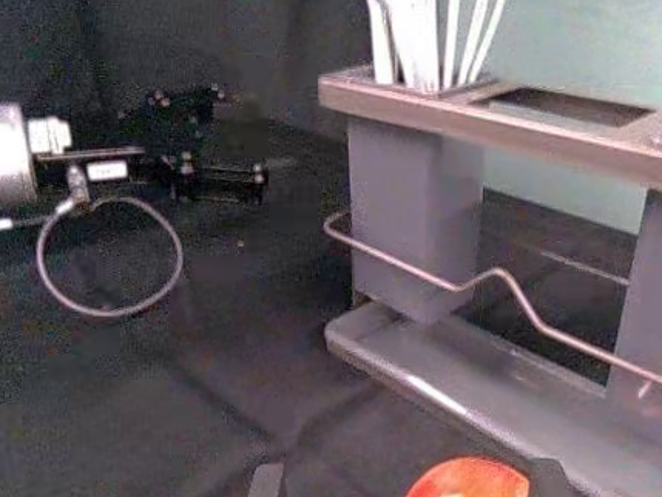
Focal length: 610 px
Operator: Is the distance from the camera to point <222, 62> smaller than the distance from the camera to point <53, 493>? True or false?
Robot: false
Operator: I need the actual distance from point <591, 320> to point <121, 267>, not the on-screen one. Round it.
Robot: 34 centimetres
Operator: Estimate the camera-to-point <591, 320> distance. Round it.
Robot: 39 centimetres
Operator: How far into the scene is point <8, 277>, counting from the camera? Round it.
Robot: 46 centimetres
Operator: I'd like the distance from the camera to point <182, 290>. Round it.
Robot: 43 centimetres
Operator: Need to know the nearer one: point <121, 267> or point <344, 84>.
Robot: point <344, 84>
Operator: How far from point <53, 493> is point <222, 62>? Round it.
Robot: 66 centimetres
